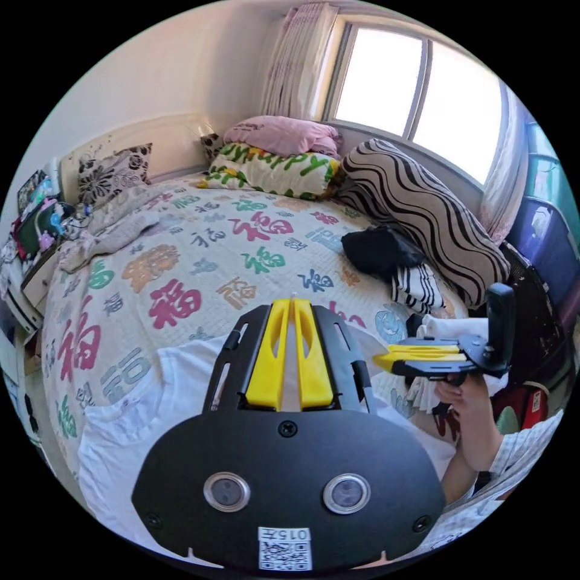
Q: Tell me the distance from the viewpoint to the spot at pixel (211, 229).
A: 0.493 meters
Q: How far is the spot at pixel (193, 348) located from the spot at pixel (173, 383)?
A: 0.067 meters
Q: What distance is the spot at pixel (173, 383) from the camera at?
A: 0.205 meters
